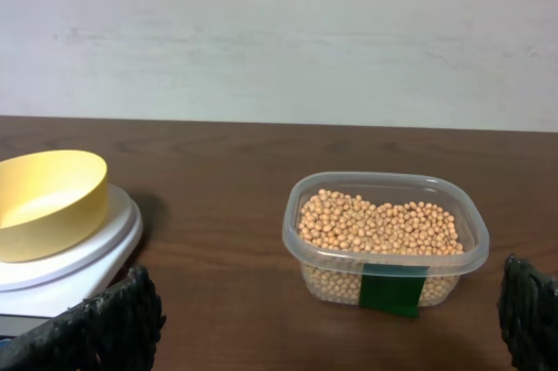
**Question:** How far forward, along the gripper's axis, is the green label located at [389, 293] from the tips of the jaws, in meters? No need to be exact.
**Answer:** About 0.14 m along the axis.

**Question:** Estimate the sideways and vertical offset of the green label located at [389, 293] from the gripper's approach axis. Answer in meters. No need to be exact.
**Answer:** You'd move 0.05 m right and 0.12 m down.

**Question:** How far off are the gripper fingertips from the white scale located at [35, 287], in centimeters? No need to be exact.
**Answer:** Looks like 30 cm.

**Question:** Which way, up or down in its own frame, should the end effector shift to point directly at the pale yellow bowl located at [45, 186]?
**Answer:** Move the gripper down.

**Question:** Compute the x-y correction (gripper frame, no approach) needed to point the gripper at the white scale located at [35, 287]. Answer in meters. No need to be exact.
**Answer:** It's 0.23 m left and 0.12 m down.

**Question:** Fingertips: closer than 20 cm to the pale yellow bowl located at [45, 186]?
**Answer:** Nope

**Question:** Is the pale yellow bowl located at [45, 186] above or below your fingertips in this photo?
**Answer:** The pale yellow bowl located at [45, 186] appears above the fingertips in the photo.

